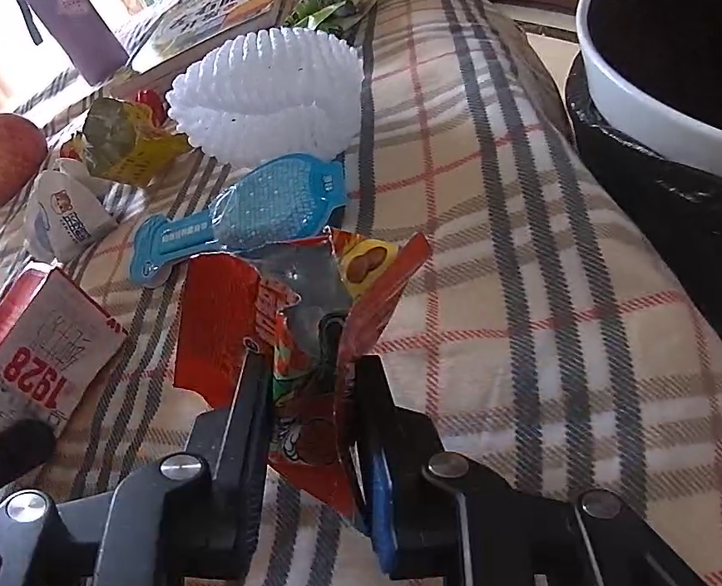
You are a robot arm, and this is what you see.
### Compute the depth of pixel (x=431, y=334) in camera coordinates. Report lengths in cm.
15.2

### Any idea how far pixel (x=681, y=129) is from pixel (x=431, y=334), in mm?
102

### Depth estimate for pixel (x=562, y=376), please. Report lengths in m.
0.127

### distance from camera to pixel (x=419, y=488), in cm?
8.1

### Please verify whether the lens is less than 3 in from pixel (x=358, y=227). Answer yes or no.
No.

